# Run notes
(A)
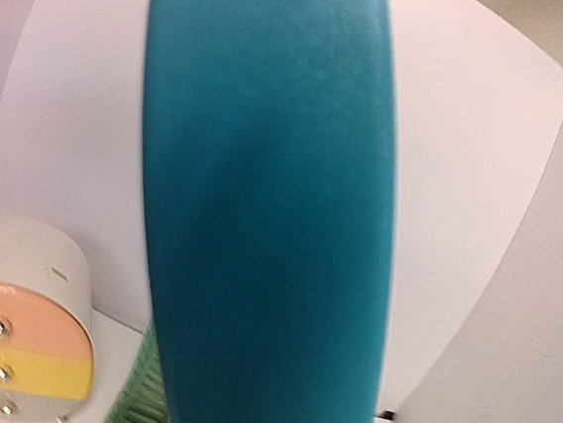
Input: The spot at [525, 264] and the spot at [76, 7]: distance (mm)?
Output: 1057 mm.
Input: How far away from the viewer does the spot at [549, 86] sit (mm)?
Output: 542 mm.
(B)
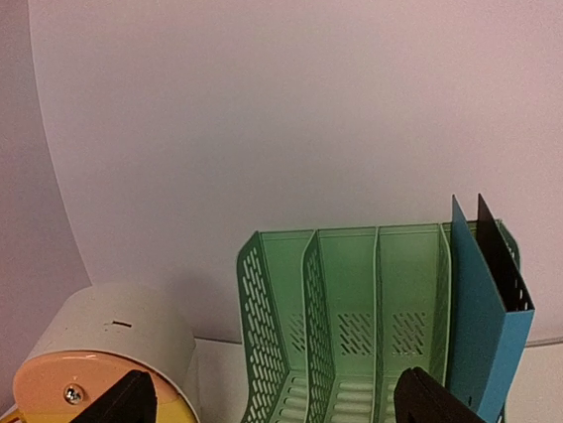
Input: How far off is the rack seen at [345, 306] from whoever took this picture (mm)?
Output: 468 mm.
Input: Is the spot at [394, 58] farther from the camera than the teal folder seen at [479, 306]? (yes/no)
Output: Yes.
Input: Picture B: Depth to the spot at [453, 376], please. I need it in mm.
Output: 304 mm.
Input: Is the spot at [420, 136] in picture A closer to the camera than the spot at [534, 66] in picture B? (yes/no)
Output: No.
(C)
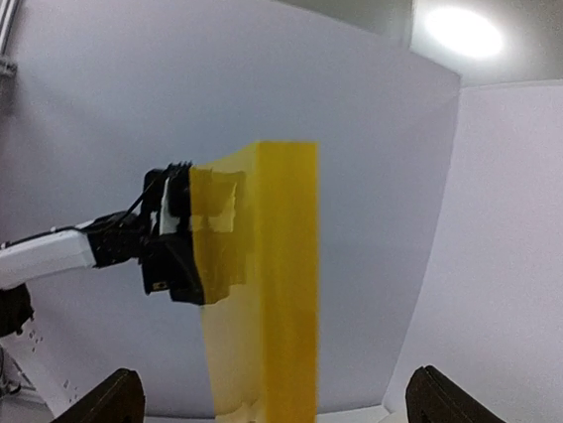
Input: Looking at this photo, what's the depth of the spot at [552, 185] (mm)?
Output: 517 mm.
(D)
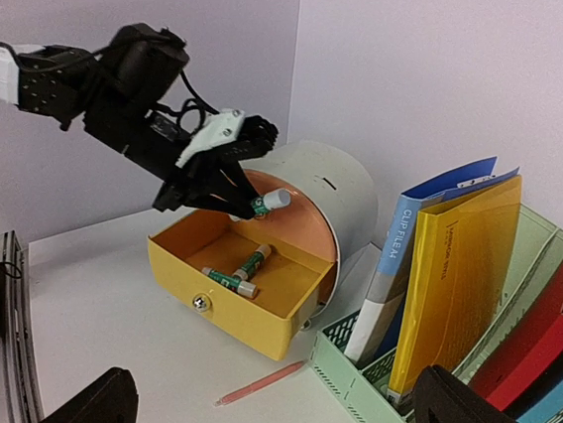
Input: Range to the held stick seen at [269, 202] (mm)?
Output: 368 mm.
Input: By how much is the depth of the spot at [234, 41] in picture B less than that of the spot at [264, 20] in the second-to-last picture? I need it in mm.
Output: 118 mm.
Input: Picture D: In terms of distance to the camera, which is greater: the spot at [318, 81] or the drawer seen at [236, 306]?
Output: The spot at [318, 81].
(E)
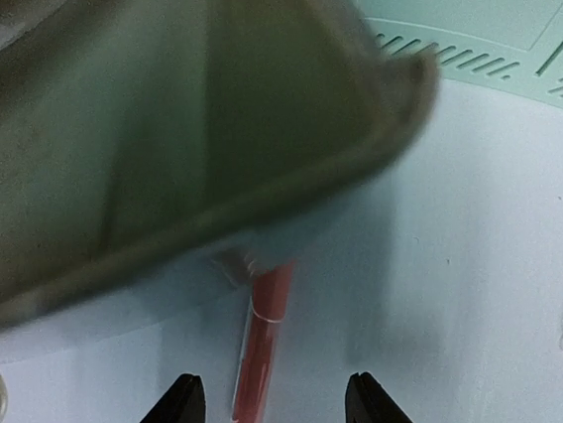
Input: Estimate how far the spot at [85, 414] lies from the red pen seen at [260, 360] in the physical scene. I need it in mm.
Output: 85 mm.
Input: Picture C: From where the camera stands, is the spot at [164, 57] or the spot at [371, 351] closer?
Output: The spot at [164, 57].
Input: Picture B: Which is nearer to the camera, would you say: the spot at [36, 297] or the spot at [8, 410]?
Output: The spot at [8, 410].
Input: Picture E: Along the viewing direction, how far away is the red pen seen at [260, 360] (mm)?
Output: 104 mm.
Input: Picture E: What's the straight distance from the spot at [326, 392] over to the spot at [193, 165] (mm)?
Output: 86 mm.
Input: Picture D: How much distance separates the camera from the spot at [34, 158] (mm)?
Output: 579 mm.
